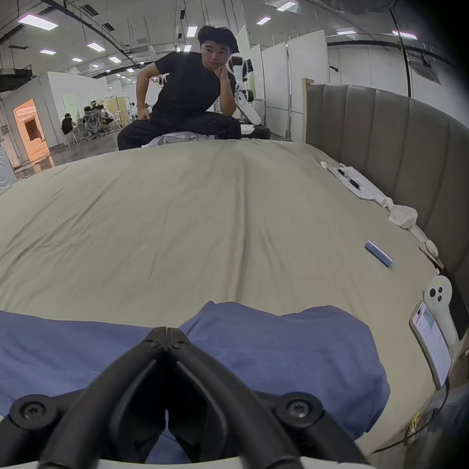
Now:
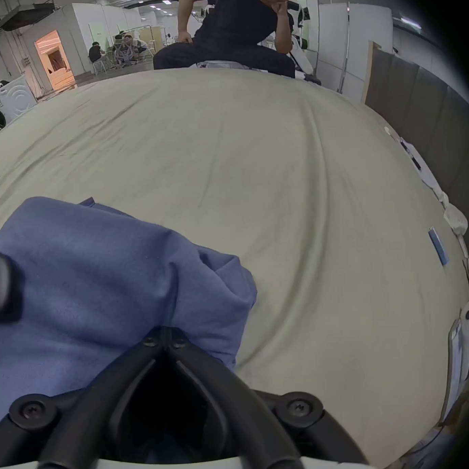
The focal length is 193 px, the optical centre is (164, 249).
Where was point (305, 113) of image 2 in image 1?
[240, 181]
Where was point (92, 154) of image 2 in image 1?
[71, 247]
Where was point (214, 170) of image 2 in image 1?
[157, 258]
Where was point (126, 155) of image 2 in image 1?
[95, 249]
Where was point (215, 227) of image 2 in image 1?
[156, 301]
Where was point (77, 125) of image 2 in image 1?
[56, 216]
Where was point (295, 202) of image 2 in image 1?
[215, 272]
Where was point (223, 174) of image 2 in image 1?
[163, 260]
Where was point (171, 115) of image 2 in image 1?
[129, 208]
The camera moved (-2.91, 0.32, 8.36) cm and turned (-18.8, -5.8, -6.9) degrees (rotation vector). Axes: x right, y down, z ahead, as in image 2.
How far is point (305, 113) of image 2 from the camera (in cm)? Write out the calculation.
Same point in image 1: (240, 181)
Lens distortion: too large to triangulate
Estimated depth ≈ 25.0 cm
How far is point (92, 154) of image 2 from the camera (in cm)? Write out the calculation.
Same point in image 1: (71, 247)
Lens distortion: too large to triangulate
Estimated depth ≈ 23.4 cm
